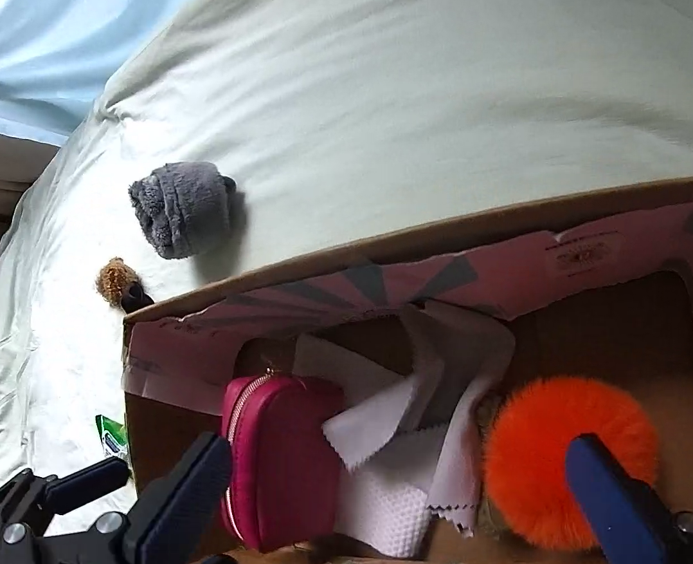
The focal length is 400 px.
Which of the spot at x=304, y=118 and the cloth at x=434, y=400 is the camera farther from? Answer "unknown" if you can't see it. the spot at x=304, y=118
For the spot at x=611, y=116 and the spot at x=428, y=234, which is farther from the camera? the spot at x=611, y=116
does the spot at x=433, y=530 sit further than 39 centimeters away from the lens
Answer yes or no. no
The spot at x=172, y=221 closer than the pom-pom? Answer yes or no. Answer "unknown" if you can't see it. no
